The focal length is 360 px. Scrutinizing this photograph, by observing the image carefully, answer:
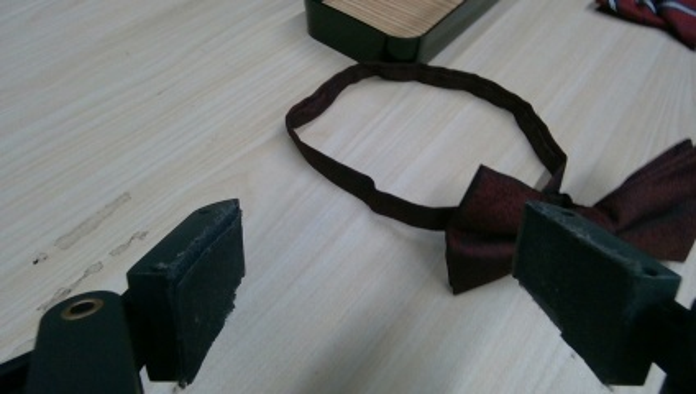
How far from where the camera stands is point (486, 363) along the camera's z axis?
146mm

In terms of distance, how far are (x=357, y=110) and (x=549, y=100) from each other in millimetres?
127

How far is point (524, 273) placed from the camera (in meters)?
0.092

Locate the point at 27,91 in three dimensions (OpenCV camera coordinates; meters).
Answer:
(-0.207, -0.068, 0.228)

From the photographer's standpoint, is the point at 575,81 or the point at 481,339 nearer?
the point at 481,339

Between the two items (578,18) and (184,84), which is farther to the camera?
(578,18)

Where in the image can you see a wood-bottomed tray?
(394, 32)

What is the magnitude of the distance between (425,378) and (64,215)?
19.0 centimetres

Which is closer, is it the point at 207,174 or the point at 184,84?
the point at 207,174

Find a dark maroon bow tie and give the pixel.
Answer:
(486, 227)

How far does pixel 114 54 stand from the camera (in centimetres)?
25.0

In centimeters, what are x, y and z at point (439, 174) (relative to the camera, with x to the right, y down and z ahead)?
(5.0, -1.2, 19.8)

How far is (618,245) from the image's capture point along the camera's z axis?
71 millimetres

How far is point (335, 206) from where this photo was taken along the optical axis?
186 millimetres

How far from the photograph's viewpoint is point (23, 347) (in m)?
0.142

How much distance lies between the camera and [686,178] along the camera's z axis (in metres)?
0.144

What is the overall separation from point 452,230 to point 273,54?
0.600ft

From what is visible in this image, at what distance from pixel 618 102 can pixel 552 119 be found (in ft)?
0.170

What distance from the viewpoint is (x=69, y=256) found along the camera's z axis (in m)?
0.167
